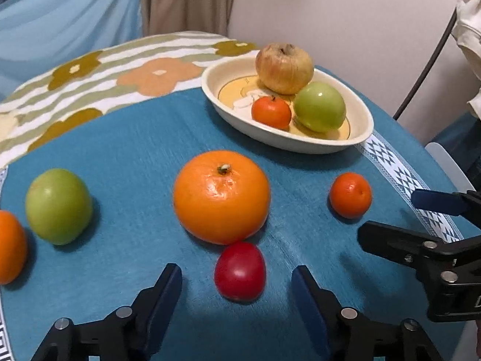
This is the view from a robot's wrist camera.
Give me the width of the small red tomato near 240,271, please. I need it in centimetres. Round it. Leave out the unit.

3

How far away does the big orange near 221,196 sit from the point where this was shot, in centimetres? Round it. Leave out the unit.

12

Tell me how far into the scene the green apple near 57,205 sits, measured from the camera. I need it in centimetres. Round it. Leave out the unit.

11

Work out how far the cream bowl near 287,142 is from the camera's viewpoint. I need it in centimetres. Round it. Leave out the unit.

17

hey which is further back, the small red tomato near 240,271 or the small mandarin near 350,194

small mandarin

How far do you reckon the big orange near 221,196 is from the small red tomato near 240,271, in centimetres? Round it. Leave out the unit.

4

